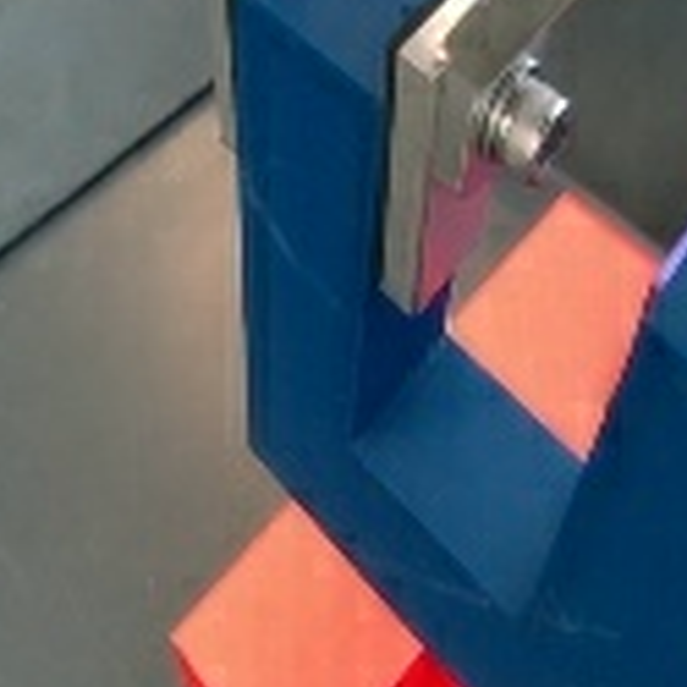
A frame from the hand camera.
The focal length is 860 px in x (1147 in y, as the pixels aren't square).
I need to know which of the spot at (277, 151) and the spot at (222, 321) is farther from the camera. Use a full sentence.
Between the spot at (277, 151) and the spot at (222, 321), the object deeper in the scene is the spot at (222, 321).
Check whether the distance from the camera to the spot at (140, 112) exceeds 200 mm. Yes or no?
yes
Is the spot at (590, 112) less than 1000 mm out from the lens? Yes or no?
yes
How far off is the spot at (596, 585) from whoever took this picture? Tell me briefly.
The depth at the spot at (596, 585) is 132 mm.
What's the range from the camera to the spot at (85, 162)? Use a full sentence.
The estimated depth of the spot at (85, 162) from the camera is 468 mm.
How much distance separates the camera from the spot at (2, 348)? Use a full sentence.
Looking through the camera, the spot at (2, 348) is about 419 mm away.
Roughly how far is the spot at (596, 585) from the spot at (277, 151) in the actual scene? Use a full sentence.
Measured in 3D, the distance from the spot at (596, 585) to the spot at (277, 151) is 72 mm.
